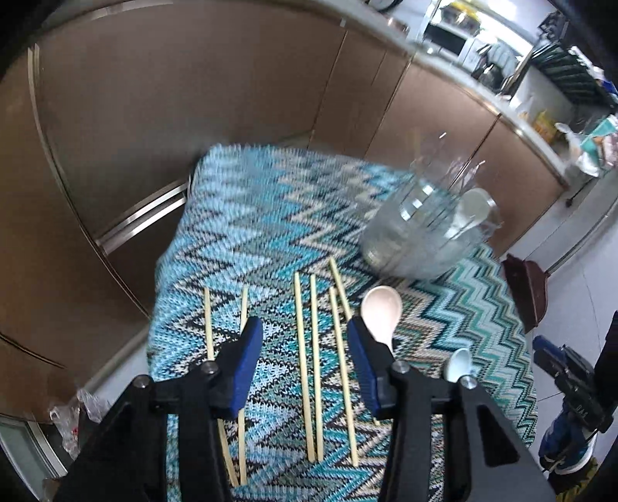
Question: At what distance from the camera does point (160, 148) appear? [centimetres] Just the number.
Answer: 26.3

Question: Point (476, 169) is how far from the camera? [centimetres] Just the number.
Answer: 79.3

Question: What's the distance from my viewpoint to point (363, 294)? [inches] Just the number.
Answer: 10.5

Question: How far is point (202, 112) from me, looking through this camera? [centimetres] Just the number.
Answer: 27.9

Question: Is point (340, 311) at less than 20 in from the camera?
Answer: Yes.

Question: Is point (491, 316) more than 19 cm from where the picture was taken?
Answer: Yes.

